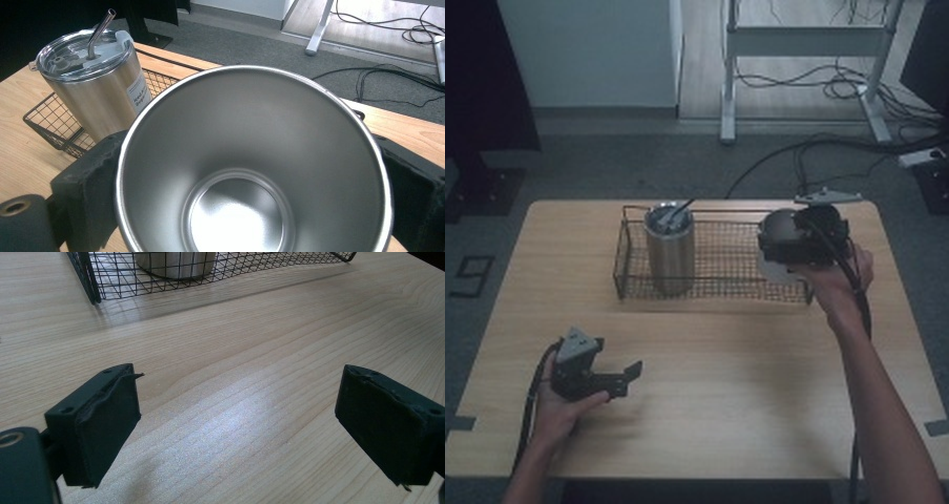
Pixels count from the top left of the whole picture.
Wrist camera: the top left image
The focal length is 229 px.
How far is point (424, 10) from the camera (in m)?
1.740
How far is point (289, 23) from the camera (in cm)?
169.5
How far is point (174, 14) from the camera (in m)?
1.325
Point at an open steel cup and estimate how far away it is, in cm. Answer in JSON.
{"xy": [254, 168], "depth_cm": 11.0}
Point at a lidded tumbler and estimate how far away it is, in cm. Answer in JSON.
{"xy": [95, 79], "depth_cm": 20.5}
